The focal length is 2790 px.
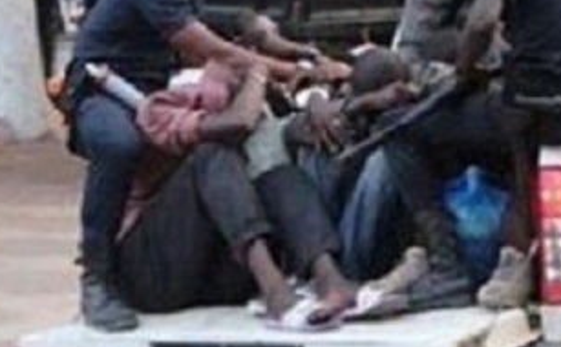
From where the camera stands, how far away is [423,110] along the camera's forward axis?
850 cm

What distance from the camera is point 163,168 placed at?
28.8 ft

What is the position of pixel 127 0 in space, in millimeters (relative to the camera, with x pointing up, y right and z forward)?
(548, -487, 8872)

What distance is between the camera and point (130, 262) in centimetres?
870

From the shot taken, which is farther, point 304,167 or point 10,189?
point 10,189

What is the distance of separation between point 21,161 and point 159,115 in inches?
481

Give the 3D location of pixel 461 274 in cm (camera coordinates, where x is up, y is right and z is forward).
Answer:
(-30, 54, 835)

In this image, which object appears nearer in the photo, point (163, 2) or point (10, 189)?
point (163, 2)

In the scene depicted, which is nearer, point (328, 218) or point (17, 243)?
point (328, 218)

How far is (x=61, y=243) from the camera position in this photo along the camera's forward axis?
16.3m

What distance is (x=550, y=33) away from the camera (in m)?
8.37

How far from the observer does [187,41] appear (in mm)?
8725

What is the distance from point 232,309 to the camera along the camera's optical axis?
863 centimetres

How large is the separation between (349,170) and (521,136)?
2.24ft

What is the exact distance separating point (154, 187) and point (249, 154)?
0.39 meters

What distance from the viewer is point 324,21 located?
2093cm

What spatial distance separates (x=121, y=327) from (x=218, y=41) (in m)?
0.95

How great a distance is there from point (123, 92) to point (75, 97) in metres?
0.17

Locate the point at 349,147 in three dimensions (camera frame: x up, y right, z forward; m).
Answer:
(0.08, 0.22, 8.67)

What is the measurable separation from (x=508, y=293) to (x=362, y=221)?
703 millimetres

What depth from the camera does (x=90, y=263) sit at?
868 cm
